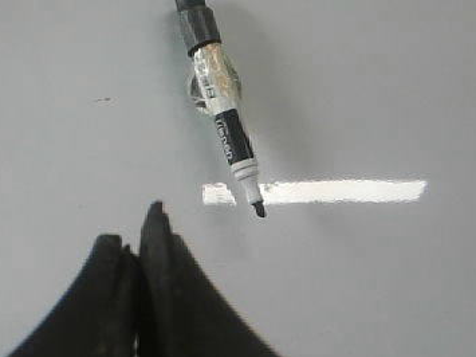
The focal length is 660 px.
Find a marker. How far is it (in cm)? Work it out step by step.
Location: (221, 101)
Endpoints: (195, 104), (241, 95)
Size in pixels = sqrt((241 - 195)**2 + (104 - 95)**2) = 47 px
True size ~ 2.6 cm
Depth = focal length * true size / size in pixels = 660 * 2.6 / 47 = 36.5 cm
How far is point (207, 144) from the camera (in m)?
0.37
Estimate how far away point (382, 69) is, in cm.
37.8
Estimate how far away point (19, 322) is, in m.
0.36
